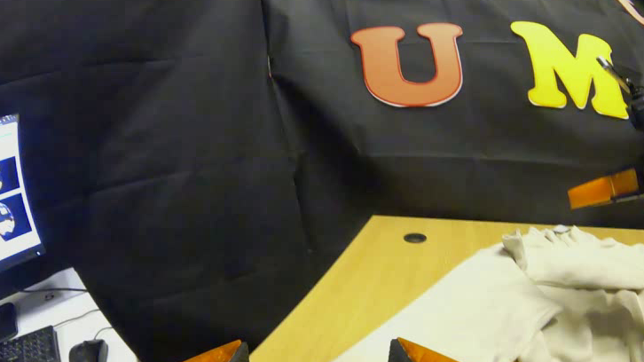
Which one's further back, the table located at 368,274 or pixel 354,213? Pixel 354,213.
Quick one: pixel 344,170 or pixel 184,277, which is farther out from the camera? Pixel 344,170.
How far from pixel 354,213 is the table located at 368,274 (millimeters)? Approximately 384 millimeters.
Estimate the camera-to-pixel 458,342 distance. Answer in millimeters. Approximately 254 millimeters.
